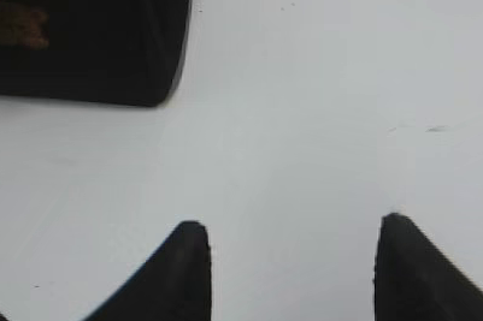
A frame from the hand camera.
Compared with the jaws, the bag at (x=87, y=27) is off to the left.
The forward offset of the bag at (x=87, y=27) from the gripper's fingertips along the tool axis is 0.227 m.
